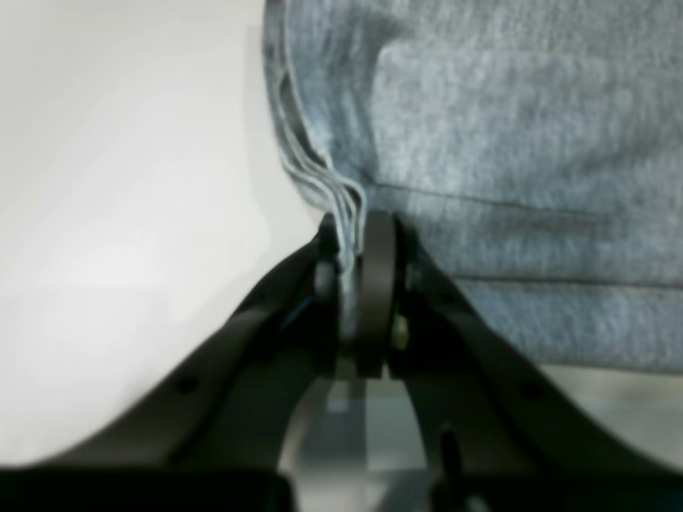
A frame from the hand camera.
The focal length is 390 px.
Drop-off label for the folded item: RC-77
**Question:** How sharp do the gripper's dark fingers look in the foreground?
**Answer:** Somewhat blurry

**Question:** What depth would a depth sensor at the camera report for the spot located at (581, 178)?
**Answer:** approximately 12 cm

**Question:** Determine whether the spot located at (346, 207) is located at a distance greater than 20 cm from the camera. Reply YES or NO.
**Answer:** NO

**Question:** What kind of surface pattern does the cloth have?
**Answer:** Fine, mottled heathered texture

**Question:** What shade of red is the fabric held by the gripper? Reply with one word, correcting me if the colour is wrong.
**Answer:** Grey

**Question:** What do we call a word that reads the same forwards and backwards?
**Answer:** It is called a palindrome.

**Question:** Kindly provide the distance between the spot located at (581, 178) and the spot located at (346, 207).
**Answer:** approximately 8 cm

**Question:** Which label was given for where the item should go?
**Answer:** The item should go to RC-77.

